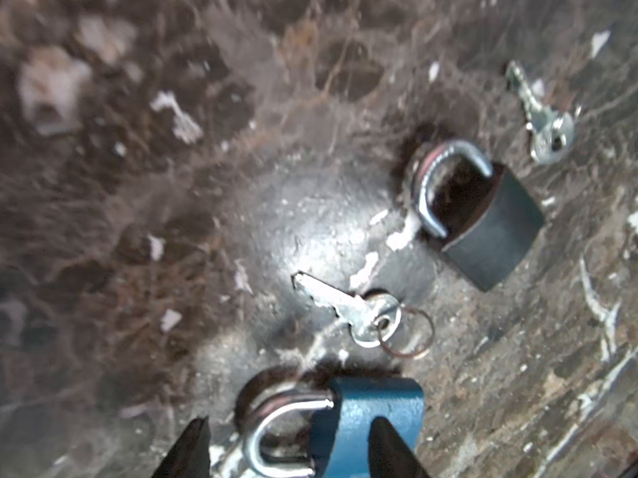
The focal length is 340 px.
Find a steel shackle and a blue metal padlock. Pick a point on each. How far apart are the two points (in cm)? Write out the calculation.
Steel shackle: pixel (454, 147), depth ≈ 9.9 cm
Blue metal padlock: pixel (359, 400), depth ≈ 11.3 cm
Offset across the image ≈ 7.8 cm
Depth offset = 11.3 - 9.9 = 1.4 cm
Straight-line distance = sqrt(offset across the image^2 + depth offset^2) = sqrt(7.8^2 + 1.4^2) = 7.9 cm
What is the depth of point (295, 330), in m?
0.11
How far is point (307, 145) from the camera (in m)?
0.09
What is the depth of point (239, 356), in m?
0.11
